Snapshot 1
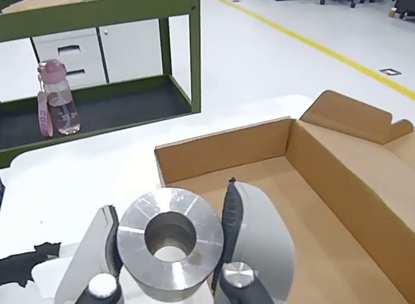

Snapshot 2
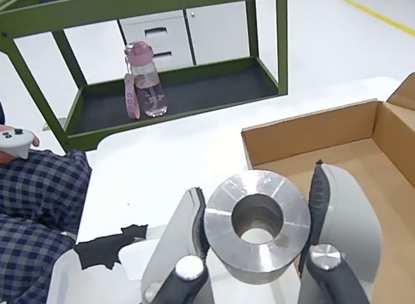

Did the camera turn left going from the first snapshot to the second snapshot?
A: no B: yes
B
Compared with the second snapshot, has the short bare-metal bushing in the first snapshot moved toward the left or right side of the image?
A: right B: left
B
